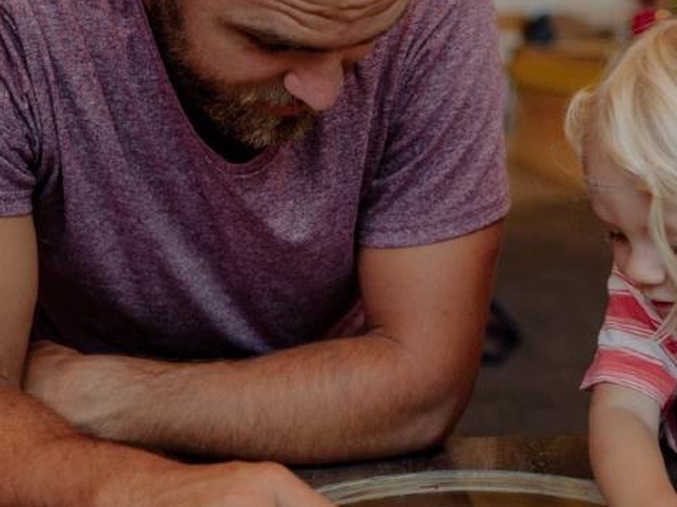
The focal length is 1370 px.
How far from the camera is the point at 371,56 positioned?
119 cm

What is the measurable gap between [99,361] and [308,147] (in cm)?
26

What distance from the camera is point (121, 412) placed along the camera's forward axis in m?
1.16

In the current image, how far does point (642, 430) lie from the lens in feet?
3.38

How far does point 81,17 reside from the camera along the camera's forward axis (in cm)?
115

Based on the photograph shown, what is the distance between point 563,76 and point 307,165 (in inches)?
133

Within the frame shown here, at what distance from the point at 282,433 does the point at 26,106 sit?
13.3 inches

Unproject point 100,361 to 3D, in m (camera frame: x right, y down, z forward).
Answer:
(-0.20, 0.09, 1.20)

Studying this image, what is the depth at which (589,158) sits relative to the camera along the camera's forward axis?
1020 millimetres

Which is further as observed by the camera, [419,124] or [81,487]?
[419,124]

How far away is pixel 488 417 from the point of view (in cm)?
283

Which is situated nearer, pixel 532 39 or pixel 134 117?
pixel 134 117

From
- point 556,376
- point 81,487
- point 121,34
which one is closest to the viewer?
point 81,487

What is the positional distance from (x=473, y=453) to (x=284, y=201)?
0.95 ft

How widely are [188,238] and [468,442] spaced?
1.03ft

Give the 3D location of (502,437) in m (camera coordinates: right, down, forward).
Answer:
(0.13, 0.15, 1.10)

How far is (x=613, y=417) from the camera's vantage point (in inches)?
41.0

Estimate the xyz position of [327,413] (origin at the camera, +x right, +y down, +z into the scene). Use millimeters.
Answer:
(-9, 131, 1128)

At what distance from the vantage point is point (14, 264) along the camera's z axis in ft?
3.73

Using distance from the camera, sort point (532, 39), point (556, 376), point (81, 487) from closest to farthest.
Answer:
1. point (81, 487)
2. point (556, 376)
3. point (532, 39)

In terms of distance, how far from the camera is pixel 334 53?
3.50 feet

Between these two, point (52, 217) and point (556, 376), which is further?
point (556, 376)

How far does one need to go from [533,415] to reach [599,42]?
281 cm
